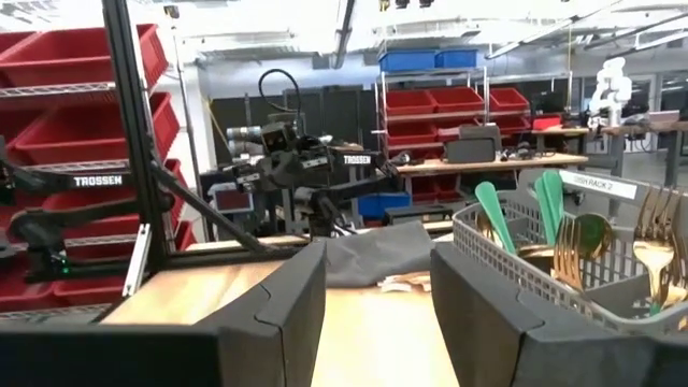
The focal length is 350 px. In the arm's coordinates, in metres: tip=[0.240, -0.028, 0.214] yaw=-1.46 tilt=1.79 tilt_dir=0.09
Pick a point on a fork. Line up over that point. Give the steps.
Fork: pixel (653, 247)
Going straight down, the gripper lands: below the image
Offset right in the image ≈ 0.238 m
Offset up in the image ≈ 0.167 m
Image right, in the arm's axes = (cos(yaw), sin(yaw)) = (cos(-1.46), sin(-1.46)) = (0.111, -0.994)
Image up, in the arm's axes = (-sin(yaw), cos(yaw)) = (0.994, 0.111)
Move = offset right * image right + offset up * image up = 0.238 * (0.111, -0.994) + 0.167 * (0.994, 0.111) = (0.192, -0.218) m
Goal = tip + move = (0.240, -0.028) + (0.192, -0.218) = (0.432, -0.246) m
Length of the move = sqrt(0.192^2 + (-0.218)^2) = 0.290 m
Already lined up (within 0.02 m)? 0.290 >= 0.02, so no
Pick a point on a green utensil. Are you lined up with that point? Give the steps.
Green utensil: pixel (486, 192)
Going straight down, the gripper lands: below the image
Offset right in the image ≈ 0.157 m
Offset up in the image ≈ 0.306 m
Image right, in the arm's axes = (cos(yaw), sin(yaw)) = (cos(-1.46), sin(-1.46)) = (0.111, -0.994)
Image up, in the arm's axes = (-sin(yaw), cos(yaw)) = (0.994, 0.111)
Move = offset right * image right + offset up * image up = 0.157 * (0.111, -0.994) + 0.306 * (0.994, 0.111) = (0.322, -0.122) m
Goal = tip + move = (0.240, -0.028) + (0.322, -0.122) = (0.562, -0.150) m
Length of the move = sqrt(0.322^2 + (-0.122)^2) = 0.344 m
Lined up (within 0.02 m)? 0.344 >= 0.02, so no
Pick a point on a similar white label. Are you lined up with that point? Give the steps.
Similar white label: pixel (621, 189)
Going straight down, the gripper lands: below the image
Offset right in the image ≈ 0.246 m
Offset up in the image ≈ 0.211 m
Image right, in the arm's axes = (cos(yaw), sin(yaw)) = (cos(-1.46), sin(-1.46)) = (0.111, -0.994)
Image up, in the arm's axes = (-sin(yaw), cos(yaw)) = (0.994, 0.111)
Move = offset right * image right + offset up * image up = 0.246 * (0.111, -0.994) + 0.211 * (0.994, 0.111) = (0.237, -0.221) m
Goal = tip + move = (0.240, -0.028) + (0.237, -0.221) = (0.477, -0.249) m
Length of the move = sqrt(0.237^2 + (-0.221)^2) = 0.324 m
Lined up (within 0.02 m)? 0.324 >= 0.02, so no
